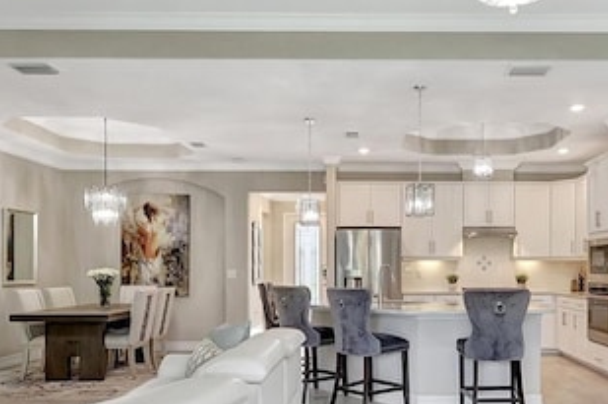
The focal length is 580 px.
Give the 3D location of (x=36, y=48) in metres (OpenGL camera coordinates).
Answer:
(-1.84, 1.05, -4.60)

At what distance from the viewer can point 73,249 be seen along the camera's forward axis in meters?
9.04

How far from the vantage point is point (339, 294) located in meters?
4.72

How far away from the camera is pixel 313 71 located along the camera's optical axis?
4.54m

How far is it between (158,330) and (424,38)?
188 inches

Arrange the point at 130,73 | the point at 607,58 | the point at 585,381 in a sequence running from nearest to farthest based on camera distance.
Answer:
the point at 607,58
the point at 130,73
the point at 585,381

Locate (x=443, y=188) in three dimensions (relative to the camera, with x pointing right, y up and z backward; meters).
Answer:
(2.01, 0.18, -8.16)

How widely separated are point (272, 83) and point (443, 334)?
252 cm

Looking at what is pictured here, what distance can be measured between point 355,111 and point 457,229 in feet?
10.4

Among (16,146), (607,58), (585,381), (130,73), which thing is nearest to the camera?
(607,58)

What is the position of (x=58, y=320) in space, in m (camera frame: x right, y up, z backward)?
(-2.47, -1.24, -6.28)

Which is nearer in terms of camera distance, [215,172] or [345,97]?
[345,97]

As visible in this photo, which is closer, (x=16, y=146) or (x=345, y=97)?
(x=345, y=97)

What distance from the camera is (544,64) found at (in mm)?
4144

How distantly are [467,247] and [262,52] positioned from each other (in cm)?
497

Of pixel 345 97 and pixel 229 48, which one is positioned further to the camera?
pixel 345 97

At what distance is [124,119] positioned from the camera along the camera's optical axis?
20.6 feet

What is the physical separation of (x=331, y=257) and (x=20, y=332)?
4.06 metres

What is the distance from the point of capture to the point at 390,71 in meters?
4.47

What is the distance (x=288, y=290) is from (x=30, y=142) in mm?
4584

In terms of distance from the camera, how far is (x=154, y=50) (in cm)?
448

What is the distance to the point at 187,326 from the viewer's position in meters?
8.88

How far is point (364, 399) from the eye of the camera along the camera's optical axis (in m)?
4.54
